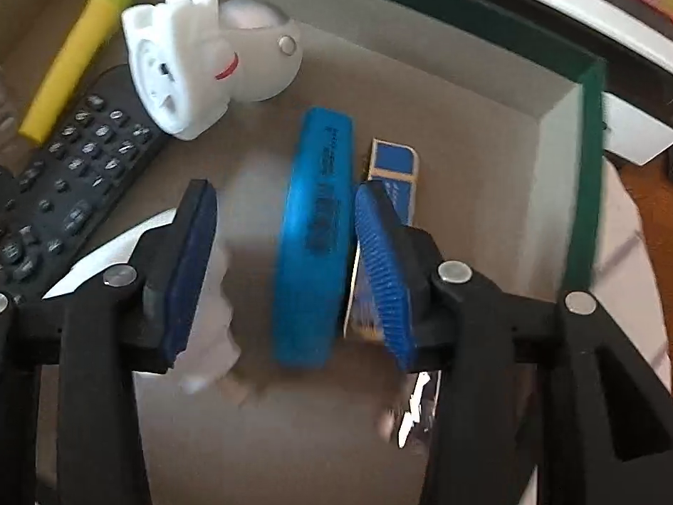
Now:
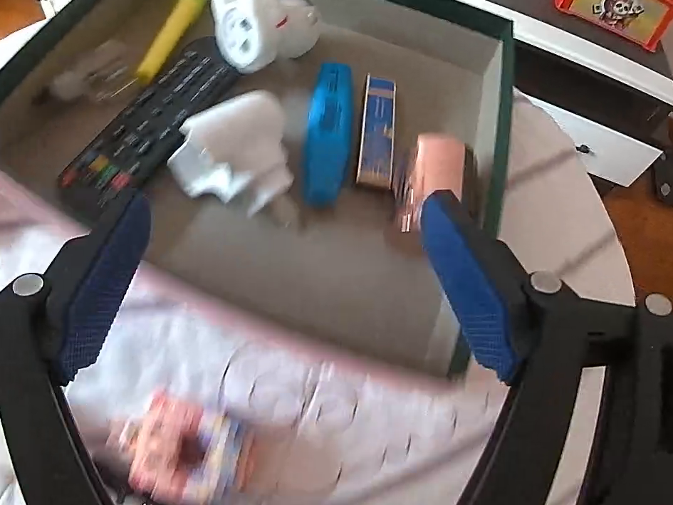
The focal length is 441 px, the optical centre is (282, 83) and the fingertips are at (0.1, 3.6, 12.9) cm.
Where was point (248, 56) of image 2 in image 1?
[176, 119]
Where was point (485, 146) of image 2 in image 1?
[544, 239]
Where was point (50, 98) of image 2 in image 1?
out of view
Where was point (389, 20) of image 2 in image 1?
[410, 33]
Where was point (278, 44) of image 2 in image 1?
[227, 95]
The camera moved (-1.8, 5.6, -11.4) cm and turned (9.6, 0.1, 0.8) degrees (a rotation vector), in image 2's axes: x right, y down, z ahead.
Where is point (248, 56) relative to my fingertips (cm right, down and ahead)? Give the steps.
Same point in image 1: (176, 119)
Lens distortion: small
Corrected for the turn = (176, 119) rotated by (-9.6, -0.1, -0.8) degrees = (173, 197)
Parallax in y = 197 - 56 = 141 px
Pixels from centre = 197 - 83 = 114 px
Depth = (focal length * move down - pixels from centre * move ahead) / parallax = (441 * 5.6 - 114 * (-11.4)) / 141 = (2469.6 - (-1299.6)) / 141 = 3769.2 / 141 = 26.7 cm
Right of the camera = (x - centre x) * depth / focal length = (248 - 282) * 26.7 / 441 = -2.1 cm
Down from the camera = (y - centre y) * depth / focal length = (56 - 83) * 26.7 / 441 = -1.6 cm
From the fingertips = (right, down, depth) - fingertips = (-2.1, -1.6, 26.7) - (0.1, 3.6, 12.9) = (-2.2, -5.2, 13.8) cm
Is that point where the fingertips would close? no
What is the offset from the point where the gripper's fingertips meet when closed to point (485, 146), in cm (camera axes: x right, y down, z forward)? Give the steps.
Same point in image 1: (544, 239)
Lens distortion: too large to triangulate
Estimated depth: about 23.9 cm
Right of the camera: about 12.0 cm
Down from the camera: about 3.7 cm
From the fingertips = (right, down, depth) - fingertips = (12.0, 3.7, 23.9) - (0.1, 3.6, 12.9) = (11.9, 0.1, 11.0) cm
Is that point where the fingertips would close? no
